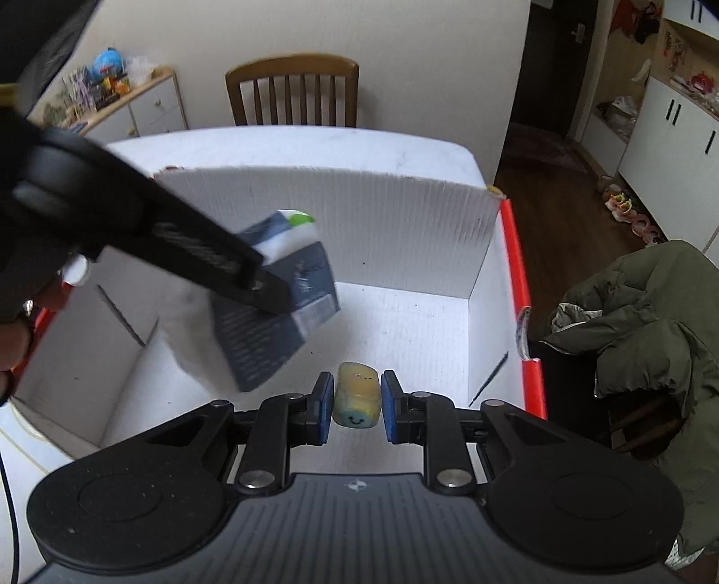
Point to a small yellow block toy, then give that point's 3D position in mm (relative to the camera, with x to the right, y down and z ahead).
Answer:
(357, 395), at (1, 37, 127)

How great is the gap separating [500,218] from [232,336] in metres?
0.174

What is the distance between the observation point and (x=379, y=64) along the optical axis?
935 mm

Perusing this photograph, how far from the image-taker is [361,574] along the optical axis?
0.035 meters

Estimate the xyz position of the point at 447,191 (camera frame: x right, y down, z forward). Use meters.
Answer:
(0.060, -0.072, 0.208)

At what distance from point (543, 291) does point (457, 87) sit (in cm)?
87.7

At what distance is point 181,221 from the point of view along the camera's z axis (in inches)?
2.96

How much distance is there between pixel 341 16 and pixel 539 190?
4.956ft

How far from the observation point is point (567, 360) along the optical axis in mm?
552

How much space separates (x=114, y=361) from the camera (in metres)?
0.212

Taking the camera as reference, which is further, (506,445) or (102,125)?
(102,125)

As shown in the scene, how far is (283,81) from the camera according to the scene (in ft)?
3.108

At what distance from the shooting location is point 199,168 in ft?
0.738

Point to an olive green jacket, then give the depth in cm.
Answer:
(637, 323), 40.7 cm

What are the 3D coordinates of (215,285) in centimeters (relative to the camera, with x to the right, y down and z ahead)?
(-4.1, -0.4, 9.3)

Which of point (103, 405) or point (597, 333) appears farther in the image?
point (597, 333)

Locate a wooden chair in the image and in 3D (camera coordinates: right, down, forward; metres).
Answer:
(294,67), at (-0.198, -0.745, 0.878)

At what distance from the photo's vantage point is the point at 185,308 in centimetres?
13.3

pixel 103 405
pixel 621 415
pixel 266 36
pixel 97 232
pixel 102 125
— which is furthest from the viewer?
pixel 266 36

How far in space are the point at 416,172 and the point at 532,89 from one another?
2.583 meters
